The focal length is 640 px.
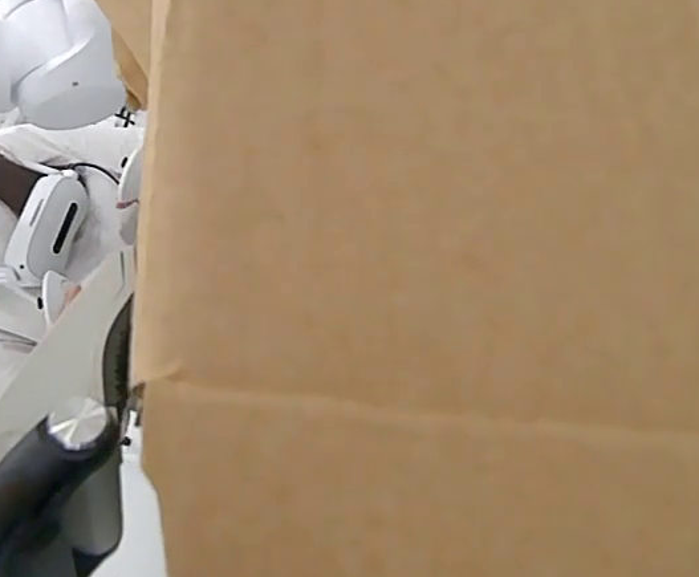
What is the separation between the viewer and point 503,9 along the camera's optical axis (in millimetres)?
83

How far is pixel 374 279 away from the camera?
0.07 meters

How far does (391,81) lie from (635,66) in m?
0.03

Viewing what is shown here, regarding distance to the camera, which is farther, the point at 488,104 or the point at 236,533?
the point at 488,104

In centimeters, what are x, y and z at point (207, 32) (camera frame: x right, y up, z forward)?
(-1.6, 3.0, 7.2)

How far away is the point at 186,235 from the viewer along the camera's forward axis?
6.2cm

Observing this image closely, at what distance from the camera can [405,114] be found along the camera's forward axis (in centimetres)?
7.4

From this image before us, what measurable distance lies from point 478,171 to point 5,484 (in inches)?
2.58

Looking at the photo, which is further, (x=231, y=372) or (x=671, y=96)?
(x=671, y=96)

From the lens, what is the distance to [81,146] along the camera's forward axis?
810mm

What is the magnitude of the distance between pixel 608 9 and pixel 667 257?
34mm

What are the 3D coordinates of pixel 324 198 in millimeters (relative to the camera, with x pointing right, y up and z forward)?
(-3, 9, 67)

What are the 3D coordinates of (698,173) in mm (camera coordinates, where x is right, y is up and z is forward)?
(38, 13, 80)

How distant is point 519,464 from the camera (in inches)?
2.42

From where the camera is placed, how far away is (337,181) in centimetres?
6.8

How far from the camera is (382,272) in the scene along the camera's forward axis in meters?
0.07

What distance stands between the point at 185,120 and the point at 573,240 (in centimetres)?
4.3

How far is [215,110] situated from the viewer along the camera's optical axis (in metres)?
0.07

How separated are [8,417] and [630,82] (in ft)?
0.30

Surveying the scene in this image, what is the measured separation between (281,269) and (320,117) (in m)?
0.02

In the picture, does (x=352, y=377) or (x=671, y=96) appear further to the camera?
(x=671, y=96)
